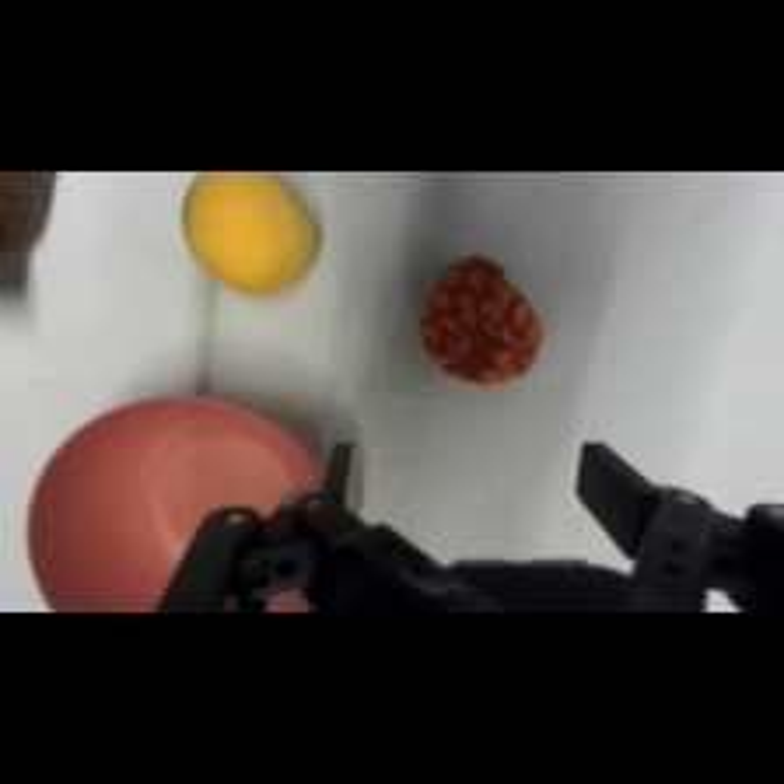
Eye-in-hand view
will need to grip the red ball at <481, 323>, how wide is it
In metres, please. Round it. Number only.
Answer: 0.06
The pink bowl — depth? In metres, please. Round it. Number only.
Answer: 0.28
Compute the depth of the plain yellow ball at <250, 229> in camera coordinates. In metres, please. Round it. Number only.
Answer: 0.20
